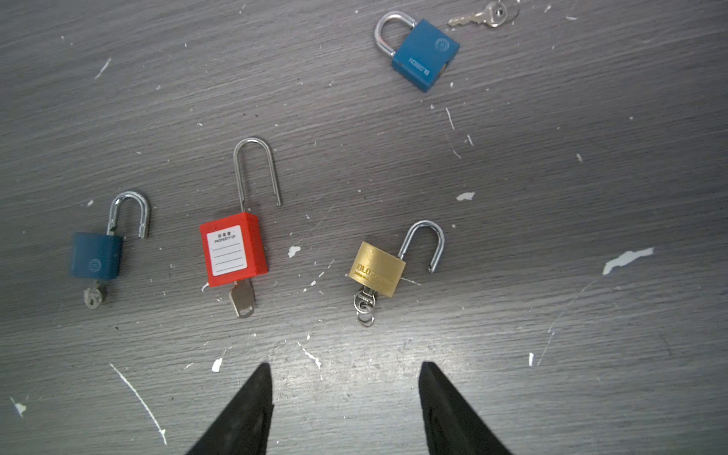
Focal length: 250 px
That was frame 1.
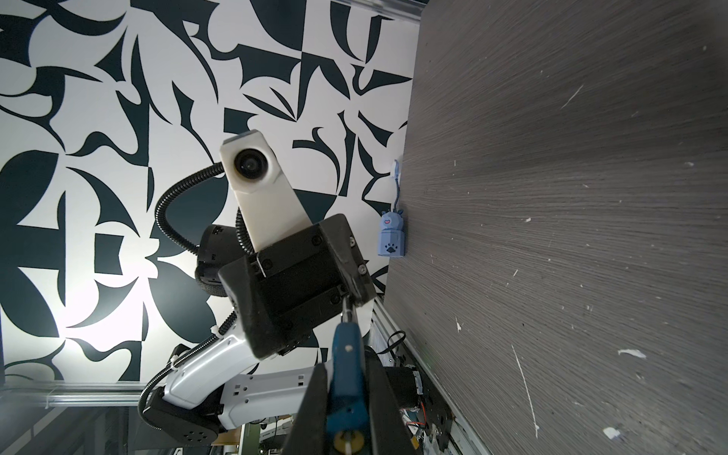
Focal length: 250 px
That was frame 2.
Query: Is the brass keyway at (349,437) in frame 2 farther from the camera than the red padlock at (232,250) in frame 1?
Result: nope
